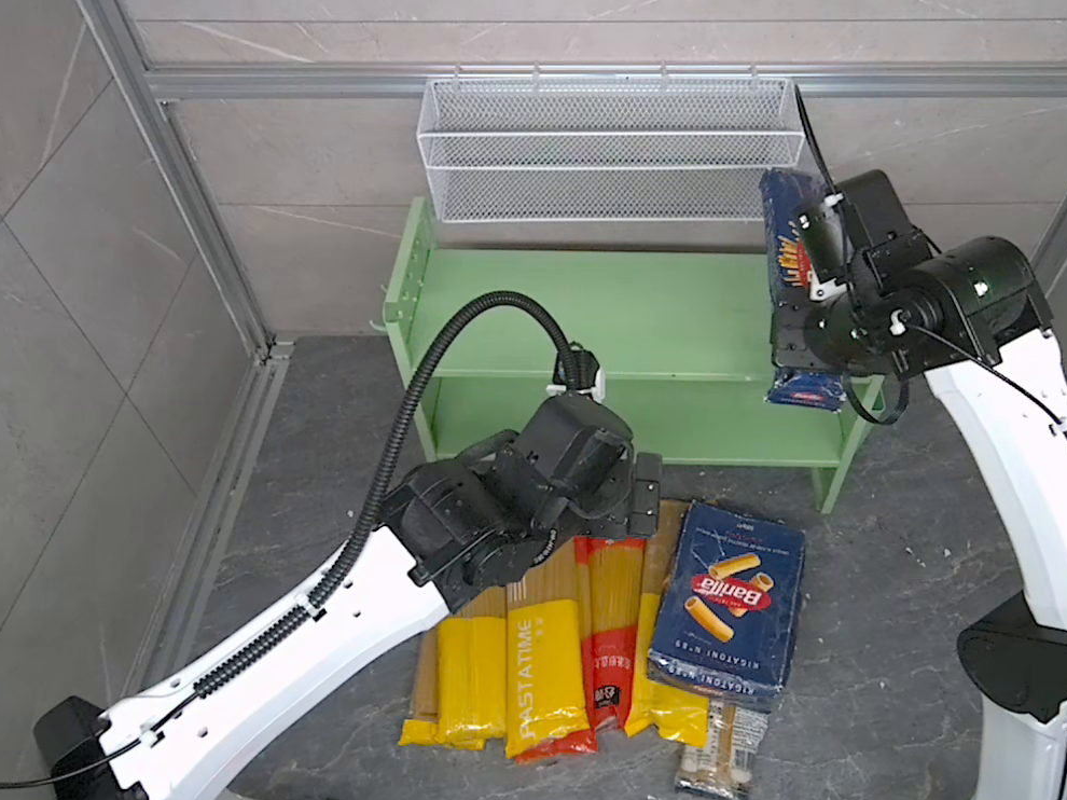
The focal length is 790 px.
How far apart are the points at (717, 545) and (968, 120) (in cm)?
62.1
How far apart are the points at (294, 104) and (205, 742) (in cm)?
80.4
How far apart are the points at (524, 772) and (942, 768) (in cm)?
44.3
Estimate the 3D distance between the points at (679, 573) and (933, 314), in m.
0.488
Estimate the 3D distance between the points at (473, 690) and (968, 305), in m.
0.629
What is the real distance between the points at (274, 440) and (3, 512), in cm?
38.2
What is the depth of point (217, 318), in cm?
118.6
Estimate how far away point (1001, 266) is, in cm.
47.1
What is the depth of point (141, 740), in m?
0.402
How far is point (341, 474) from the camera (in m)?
1.070
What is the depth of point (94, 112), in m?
0.868
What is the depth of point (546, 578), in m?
0.911
